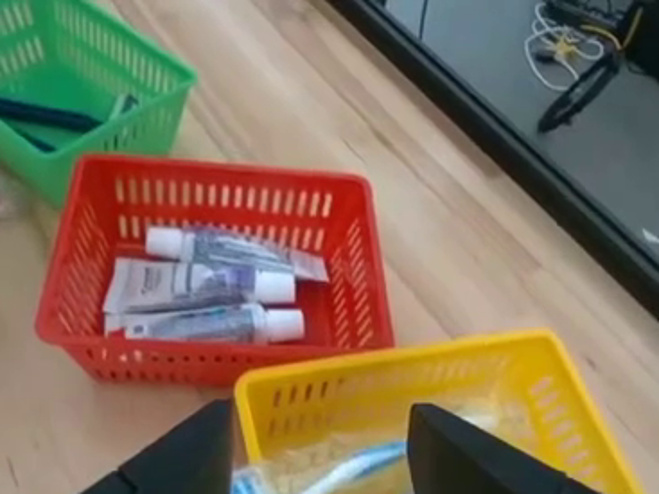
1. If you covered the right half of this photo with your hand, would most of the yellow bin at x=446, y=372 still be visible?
no
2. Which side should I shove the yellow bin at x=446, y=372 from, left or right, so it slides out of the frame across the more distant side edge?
right
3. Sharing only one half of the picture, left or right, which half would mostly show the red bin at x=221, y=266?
left
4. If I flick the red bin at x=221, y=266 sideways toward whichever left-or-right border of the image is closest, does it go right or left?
left
